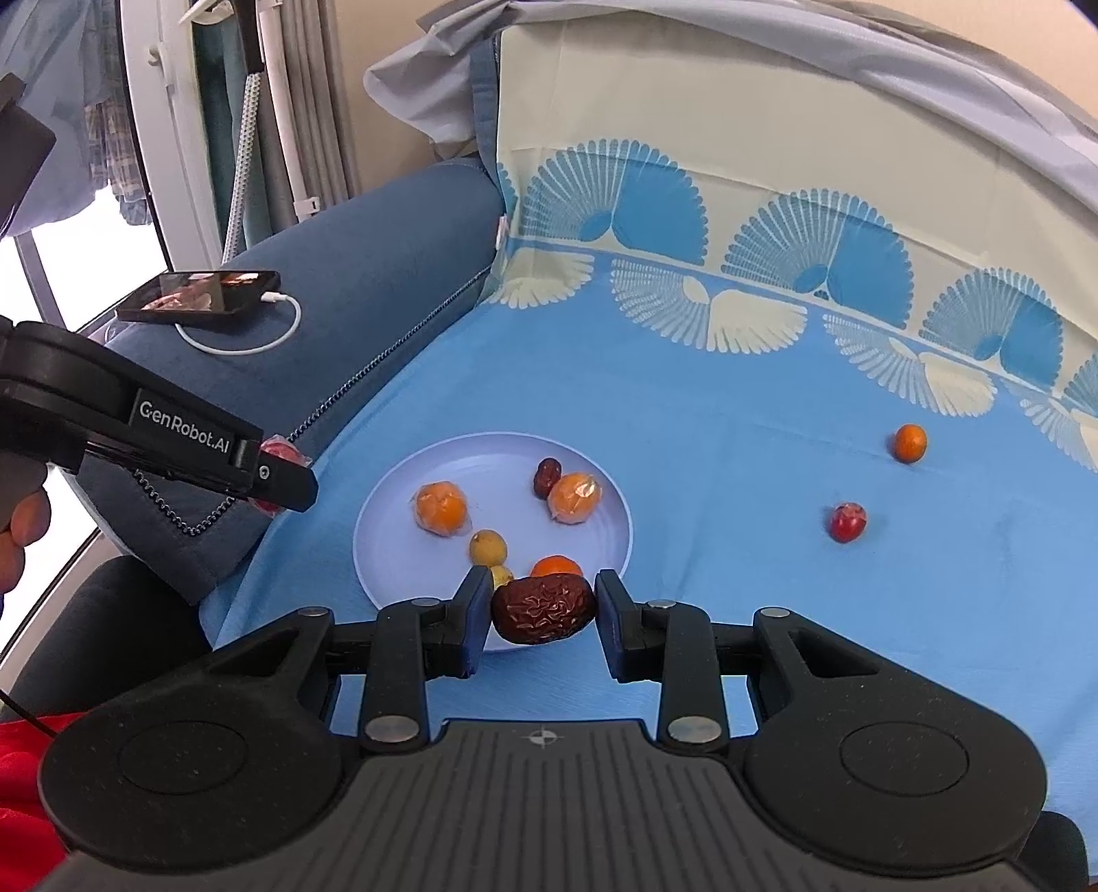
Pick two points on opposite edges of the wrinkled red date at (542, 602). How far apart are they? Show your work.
Real size ≈ 1.8 cm
Edges: (539, 577), (548, 643)
Size in the image = sqrt((548 - 539)^2 + (643 - 577)^2) = 67 px
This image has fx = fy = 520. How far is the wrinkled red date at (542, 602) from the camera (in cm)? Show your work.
Distance from the camera = focal length * real size / size in the image = 520 * 1.8 / 67 = 14.0 cm
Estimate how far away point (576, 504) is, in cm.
36.0
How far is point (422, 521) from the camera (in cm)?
35.8
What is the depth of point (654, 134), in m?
0.558
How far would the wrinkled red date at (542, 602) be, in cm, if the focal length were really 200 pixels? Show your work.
Distance from the camera = focal length * real size / size in the image = 200 * 1.8 / 67 = 5.4 cm
